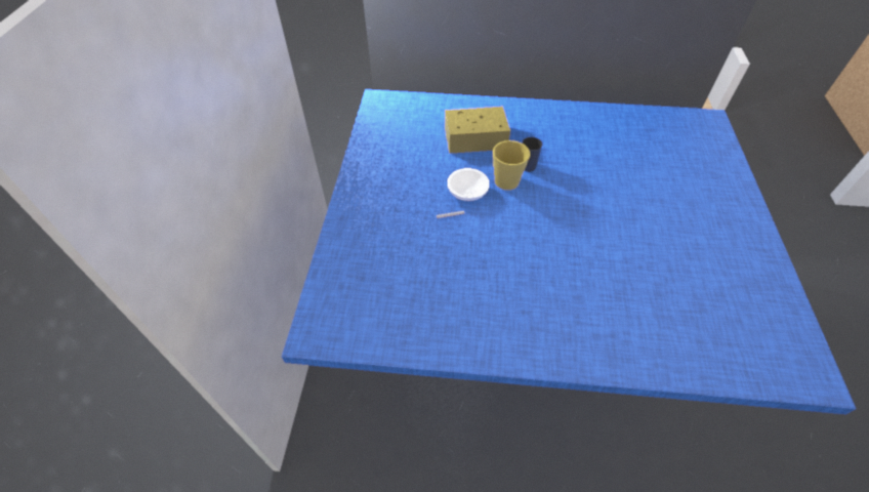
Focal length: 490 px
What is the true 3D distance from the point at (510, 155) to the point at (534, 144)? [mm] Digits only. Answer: 72
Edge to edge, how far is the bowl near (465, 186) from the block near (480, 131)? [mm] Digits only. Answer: 90
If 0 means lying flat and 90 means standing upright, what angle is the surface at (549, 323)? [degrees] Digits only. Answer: 0
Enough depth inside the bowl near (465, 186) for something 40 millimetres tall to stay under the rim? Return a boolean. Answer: false
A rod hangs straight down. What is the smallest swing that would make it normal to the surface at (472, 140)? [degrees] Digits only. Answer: 90
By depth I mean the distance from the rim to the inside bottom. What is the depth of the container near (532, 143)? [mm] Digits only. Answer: 65
